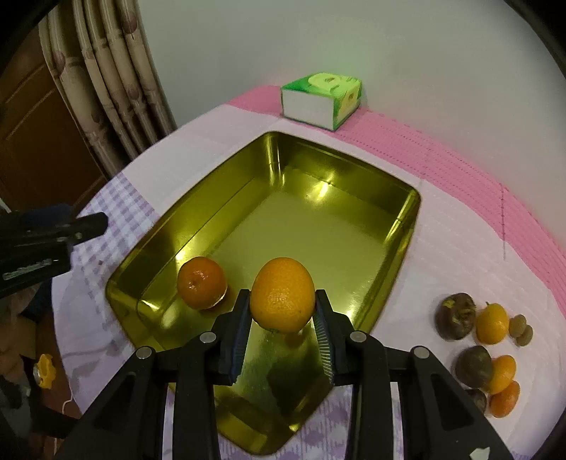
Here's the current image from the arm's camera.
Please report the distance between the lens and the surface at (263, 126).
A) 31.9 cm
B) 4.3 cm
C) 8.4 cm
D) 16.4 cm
A
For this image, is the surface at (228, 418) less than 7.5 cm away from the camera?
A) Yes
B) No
B
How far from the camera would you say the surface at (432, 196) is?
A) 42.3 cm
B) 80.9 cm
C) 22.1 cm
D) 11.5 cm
C
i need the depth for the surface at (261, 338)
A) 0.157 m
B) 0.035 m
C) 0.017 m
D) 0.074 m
A
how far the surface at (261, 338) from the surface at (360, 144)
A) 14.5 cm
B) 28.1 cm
B
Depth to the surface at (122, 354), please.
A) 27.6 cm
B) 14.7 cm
B
